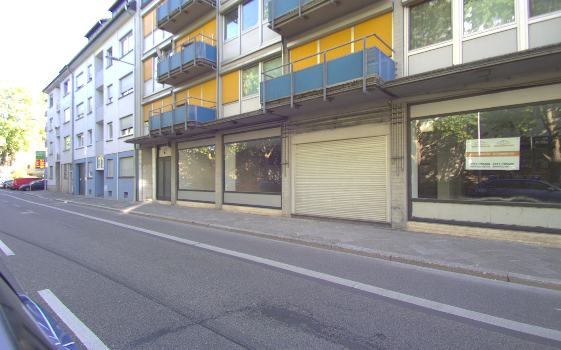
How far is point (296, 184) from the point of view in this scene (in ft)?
33.9

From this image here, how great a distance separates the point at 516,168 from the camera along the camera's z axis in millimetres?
6375

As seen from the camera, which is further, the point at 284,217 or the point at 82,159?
the point at 82,159

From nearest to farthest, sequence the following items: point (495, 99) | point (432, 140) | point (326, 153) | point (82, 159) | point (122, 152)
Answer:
point (495, 99) < point (326, 153) < point (432, 140) < point (122, 152) < point (82, 159)

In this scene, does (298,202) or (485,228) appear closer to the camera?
(485,228)

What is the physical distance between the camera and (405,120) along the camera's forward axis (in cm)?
777

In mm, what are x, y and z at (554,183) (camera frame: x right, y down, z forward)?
(15290, 533, 16014)

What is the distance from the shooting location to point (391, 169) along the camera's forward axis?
8.11 meters

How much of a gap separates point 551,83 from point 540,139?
806 cm

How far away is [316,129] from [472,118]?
4.34 m

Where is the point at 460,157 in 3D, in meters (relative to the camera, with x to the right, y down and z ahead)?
(8.57, -0.77, 13.57)

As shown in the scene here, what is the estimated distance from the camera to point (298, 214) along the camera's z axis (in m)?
10.3

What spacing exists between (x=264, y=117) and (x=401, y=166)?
4934 mm

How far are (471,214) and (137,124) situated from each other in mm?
18524

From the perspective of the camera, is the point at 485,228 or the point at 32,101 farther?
the point at 32,101

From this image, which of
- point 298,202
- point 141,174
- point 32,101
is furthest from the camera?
point 32,101

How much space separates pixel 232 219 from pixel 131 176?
12.3 metres

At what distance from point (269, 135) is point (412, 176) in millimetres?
5395

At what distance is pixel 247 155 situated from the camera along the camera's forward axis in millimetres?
19680

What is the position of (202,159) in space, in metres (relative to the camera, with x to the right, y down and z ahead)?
(-4.30, -0.81, 17.04)

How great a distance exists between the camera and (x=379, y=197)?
329 inches

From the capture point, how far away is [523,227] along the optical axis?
6242mm

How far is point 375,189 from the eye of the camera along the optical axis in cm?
844
